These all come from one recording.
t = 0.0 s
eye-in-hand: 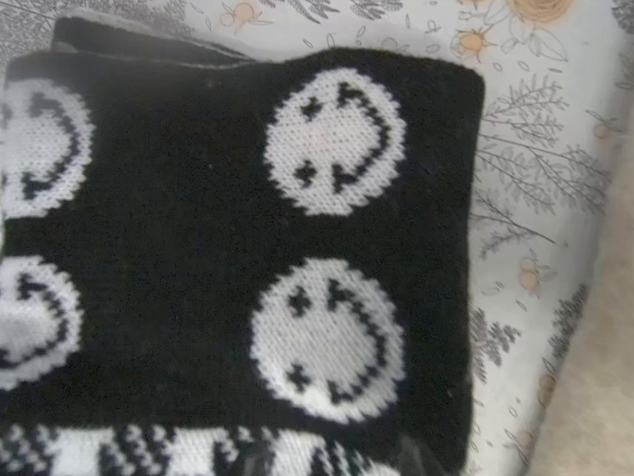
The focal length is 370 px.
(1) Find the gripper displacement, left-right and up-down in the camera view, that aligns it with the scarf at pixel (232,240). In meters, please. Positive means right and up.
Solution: -0.045, +0.018
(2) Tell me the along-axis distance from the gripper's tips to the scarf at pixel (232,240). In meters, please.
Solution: 0.086
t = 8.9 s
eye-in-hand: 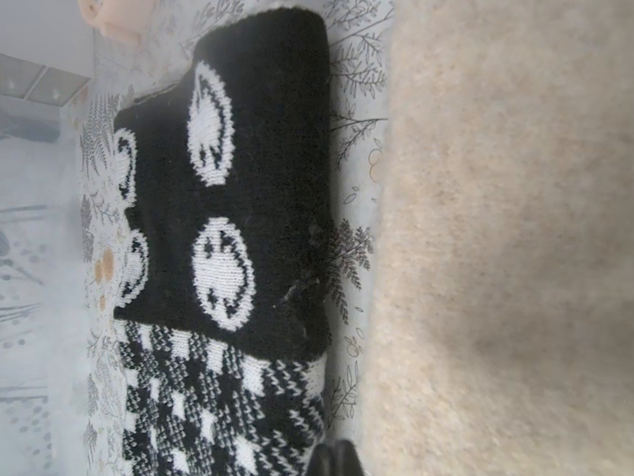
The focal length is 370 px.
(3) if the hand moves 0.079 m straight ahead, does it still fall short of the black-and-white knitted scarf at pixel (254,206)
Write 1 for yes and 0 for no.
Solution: 1
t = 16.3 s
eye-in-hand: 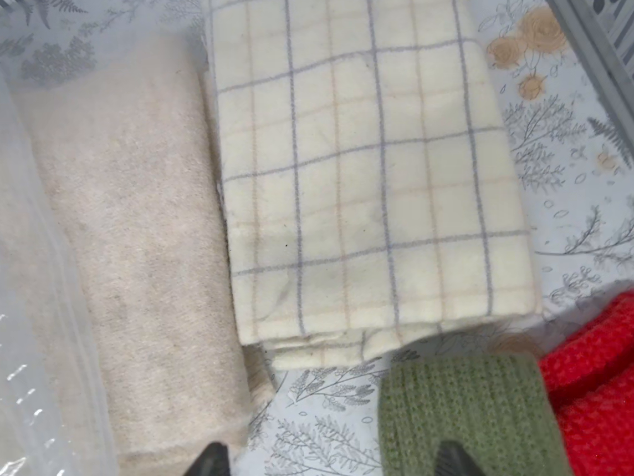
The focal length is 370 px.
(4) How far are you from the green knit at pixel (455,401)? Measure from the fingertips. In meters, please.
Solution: 0.147
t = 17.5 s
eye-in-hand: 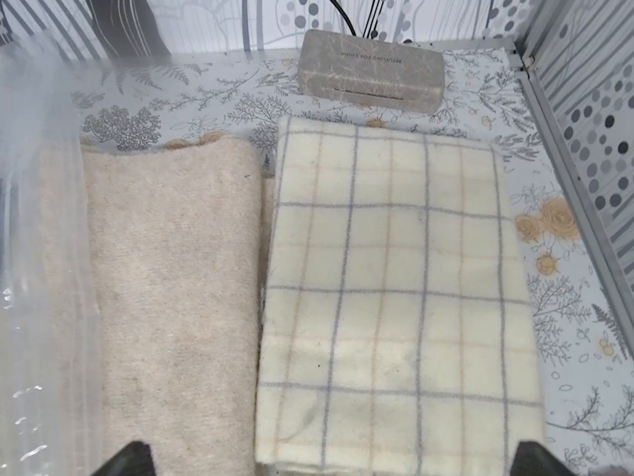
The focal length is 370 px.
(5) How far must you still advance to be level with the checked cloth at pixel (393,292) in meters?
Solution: 0.181
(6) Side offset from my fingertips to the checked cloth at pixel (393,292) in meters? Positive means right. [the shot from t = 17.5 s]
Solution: +0.045
